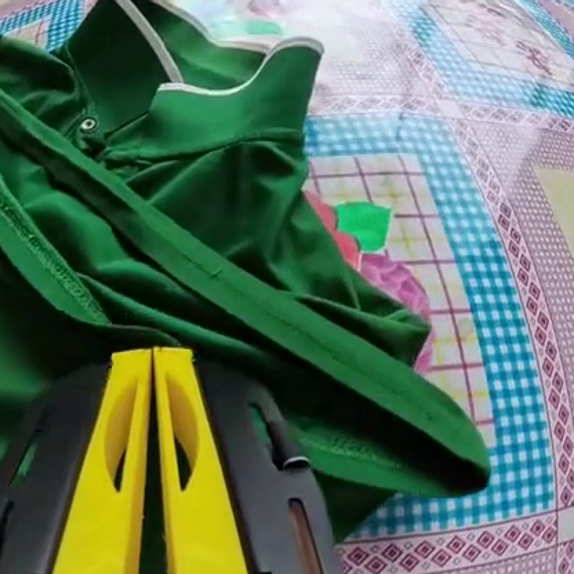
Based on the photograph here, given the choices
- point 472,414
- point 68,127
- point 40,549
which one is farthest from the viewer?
point 68,127

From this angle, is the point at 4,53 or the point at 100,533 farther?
the point at 4,53

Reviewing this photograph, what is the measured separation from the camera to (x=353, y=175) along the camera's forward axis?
245 millimetres

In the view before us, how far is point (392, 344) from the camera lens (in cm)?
18.5

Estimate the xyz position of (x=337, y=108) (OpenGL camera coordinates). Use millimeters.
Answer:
(40, 124, -268)

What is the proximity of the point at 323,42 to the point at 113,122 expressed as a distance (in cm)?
18.0

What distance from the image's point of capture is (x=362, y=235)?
230 mm

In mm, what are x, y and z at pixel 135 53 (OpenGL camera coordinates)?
(-99, 182, -258)

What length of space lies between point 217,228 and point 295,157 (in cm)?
6.1

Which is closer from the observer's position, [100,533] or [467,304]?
[100,533]

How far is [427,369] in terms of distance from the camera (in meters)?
0.20

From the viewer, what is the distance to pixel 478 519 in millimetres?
172

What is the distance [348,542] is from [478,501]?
0.237ft

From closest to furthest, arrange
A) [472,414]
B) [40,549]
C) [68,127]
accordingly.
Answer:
[40,549], [472,414], [68,127]

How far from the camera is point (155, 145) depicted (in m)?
0.23

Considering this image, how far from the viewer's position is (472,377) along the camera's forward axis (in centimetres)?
20.1

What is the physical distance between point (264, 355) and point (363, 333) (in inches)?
1.97

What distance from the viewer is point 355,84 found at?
0.28 meters

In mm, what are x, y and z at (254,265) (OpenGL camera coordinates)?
(-16, 11, -199)

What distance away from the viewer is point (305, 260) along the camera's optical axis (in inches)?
8.12

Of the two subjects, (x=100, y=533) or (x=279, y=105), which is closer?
(x=100, y=533)

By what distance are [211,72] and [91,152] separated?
0.348 ft

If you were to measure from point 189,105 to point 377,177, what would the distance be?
0.418 feet
